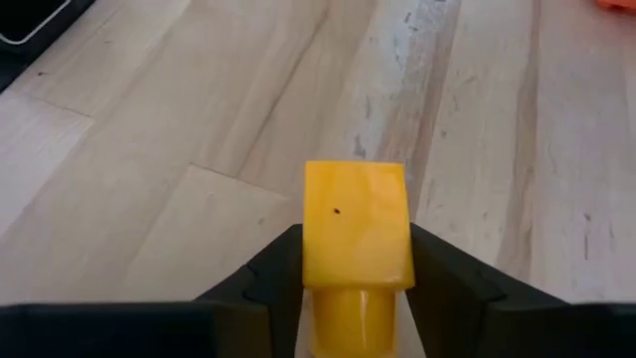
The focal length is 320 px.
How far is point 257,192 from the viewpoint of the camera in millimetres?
129

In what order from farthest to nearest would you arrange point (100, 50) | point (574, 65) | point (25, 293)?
point (574, 65) → point (100, 50) → point (25, 293)

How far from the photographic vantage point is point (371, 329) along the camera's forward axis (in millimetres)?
85

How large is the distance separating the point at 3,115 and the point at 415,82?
18.3 centimetres

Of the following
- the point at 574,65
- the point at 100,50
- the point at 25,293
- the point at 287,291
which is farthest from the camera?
the point at 574,65

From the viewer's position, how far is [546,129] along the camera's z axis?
154 mm

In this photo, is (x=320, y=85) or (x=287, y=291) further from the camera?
(x=320, y=85)

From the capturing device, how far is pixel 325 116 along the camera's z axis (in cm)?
14.7

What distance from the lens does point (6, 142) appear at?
5.08 inches

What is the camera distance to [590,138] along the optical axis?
15.4cm

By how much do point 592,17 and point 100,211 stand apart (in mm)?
280

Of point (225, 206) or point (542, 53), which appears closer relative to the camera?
point (225, 206)

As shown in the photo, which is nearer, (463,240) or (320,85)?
(463,240)

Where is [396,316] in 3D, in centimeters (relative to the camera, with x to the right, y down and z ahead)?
(2.2, 3.8, 9.1)

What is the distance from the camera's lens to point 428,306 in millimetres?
81

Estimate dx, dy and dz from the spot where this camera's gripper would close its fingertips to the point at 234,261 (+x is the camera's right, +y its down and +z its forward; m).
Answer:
(-0.041, 0.010, 0.007)

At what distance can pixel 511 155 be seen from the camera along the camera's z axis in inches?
5.75

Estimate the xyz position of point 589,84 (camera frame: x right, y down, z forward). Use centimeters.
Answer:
(14.3, -5.2, 16.9)

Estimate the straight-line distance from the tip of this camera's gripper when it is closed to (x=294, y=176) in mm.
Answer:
38

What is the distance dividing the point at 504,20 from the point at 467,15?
0.87 inches

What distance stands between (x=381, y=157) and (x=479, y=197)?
0.044m

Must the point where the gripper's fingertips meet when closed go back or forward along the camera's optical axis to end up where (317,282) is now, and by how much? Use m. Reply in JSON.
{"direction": "back", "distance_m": 0.023}

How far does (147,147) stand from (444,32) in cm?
16.2

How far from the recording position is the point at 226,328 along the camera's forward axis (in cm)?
4.1

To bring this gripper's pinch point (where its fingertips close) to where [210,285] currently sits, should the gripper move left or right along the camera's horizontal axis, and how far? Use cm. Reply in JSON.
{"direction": "left", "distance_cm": 4.9}

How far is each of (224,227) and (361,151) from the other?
65mm

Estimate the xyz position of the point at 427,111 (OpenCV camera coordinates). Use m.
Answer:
(0.051, -0.033, 0.153)
